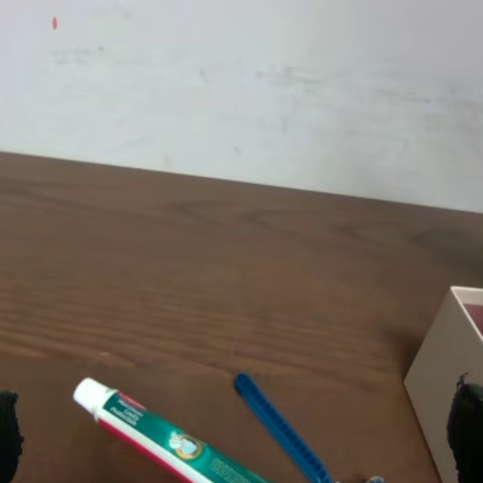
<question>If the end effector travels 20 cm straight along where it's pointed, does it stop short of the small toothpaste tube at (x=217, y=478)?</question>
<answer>No</answer>
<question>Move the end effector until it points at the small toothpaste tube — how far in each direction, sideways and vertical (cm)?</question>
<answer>About 0.4 cm left and 14.5 cm down.</answer>
